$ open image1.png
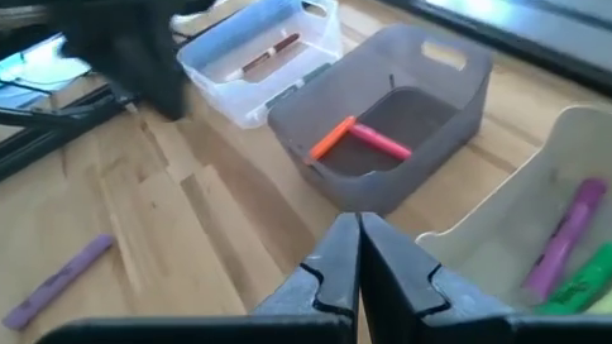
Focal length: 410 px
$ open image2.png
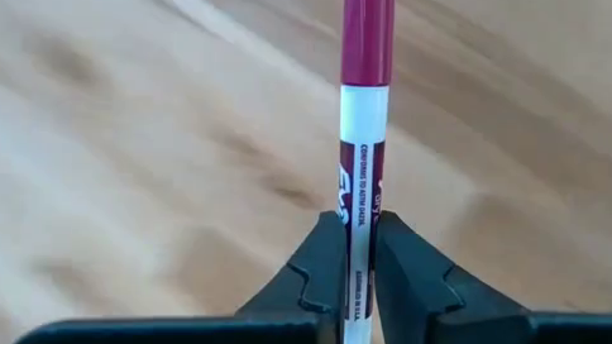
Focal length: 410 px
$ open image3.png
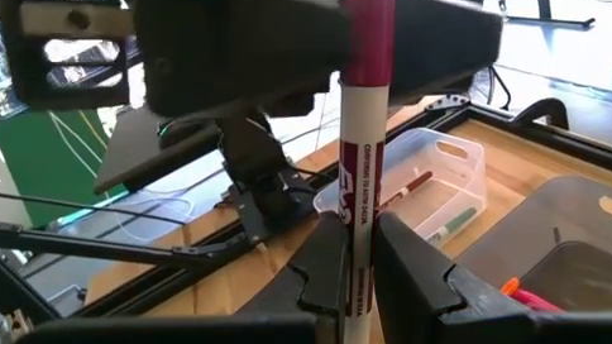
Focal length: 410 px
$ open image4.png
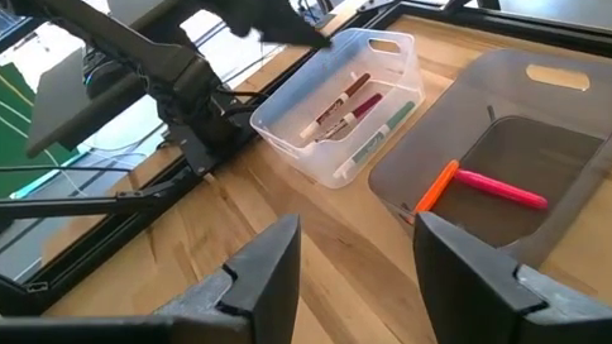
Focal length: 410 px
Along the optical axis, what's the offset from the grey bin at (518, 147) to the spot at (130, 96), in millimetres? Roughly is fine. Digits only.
535
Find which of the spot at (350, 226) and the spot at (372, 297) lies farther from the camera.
spot at (350, 226)
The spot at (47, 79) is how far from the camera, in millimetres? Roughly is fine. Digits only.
1276
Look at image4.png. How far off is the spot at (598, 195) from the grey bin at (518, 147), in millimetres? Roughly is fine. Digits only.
87
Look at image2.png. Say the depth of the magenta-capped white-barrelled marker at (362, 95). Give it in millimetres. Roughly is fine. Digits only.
85
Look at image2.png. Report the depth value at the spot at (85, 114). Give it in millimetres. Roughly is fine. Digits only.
207
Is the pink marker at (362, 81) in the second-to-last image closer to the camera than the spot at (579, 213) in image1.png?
Yep
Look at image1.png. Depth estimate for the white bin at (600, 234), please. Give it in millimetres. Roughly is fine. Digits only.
315
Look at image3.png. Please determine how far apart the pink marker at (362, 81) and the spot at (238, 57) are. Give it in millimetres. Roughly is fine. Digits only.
40
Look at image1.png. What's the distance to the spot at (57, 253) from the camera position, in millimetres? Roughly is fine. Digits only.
482
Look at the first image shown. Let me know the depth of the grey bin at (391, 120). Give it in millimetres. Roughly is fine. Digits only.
467
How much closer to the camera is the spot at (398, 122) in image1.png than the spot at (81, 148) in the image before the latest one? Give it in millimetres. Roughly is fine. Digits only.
2622
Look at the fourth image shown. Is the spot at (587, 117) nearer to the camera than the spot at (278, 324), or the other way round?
spot at (278, 324)
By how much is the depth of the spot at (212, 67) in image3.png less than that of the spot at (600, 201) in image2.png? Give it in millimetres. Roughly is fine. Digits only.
43
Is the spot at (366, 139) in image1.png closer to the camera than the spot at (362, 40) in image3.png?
Nope
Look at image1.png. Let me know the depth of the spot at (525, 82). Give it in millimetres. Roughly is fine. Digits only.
448
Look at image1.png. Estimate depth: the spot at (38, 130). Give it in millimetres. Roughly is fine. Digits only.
635
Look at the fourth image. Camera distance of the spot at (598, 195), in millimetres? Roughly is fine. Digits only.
333
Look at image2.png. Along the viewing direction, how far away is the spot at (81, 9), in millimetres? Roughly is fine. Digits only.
198
